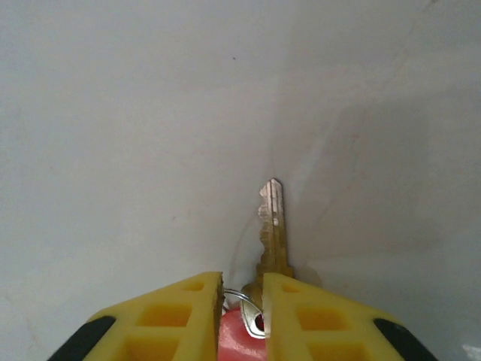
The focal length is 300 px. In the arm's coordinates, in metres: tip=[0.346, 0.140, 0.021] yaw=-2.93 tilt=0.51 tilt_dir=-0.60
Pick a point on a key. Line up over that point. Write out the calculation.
Key: pixel (272, 226)
Where the gripper would land: (251, 276)
Gap right in the image ≈ 0.008 m
Gap up in the image ≈ 0.019 m
Image right, in the arm's axes = (cos(yaw), sin(yaw)) = (cos(-2.93), sin(-2.93)) = (-0.978, -0.210)
Image up, in the arm's axes = (-sin(yaw), cos(yaw)) = (0.210, -0.978)
Move = gap right * image right + gap up * image up = 0.008 * (-0.978, -0.210) + 0.019 * (0.210, -0.978) = (-0.004, -0.020) m
Target = tip + move = (0.346, 0.140) + (-0.004, -0.020) = (0.342, 0.120) m
Length of the move = sqrt((-0.004)^2 + (-0.020)^2) = 0.02040 m
Lined up already (within 0.02 m)? 0.02040 >= 0.02, so no
